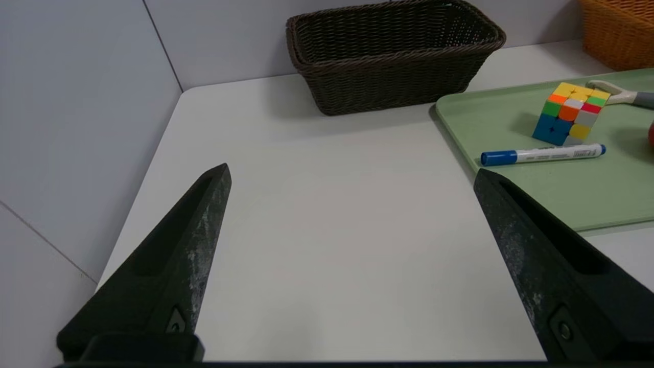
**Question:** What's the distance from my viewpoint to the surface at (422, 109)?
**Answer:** About 50.8 cm.

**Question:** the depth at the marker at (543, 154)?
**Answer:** About 38.9 cm.

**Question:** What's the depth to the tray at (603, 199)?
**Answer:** About 35.3 cm.

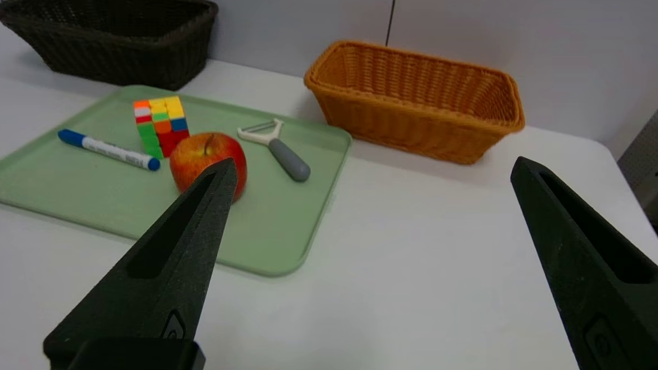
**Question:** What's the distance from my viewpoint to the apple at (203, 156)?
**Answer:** About 36.9 cm.

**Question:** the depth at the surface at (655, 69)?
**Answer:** About 50.4 cm.

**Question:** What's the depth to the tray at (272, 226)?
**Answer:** About 39.6 cm.

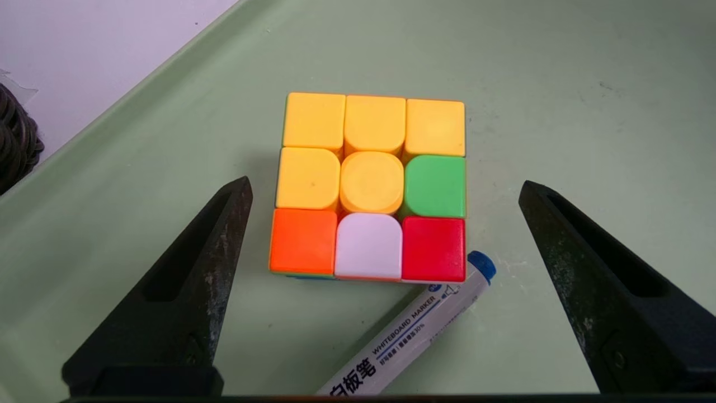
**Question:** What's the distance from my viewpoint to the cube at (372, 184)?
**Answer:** About 10.5 cm.

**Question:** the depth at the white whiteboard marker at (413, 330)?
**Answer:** About 13.3 cm.

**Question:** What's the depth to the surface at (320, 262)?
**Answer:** About 10.0 cm.

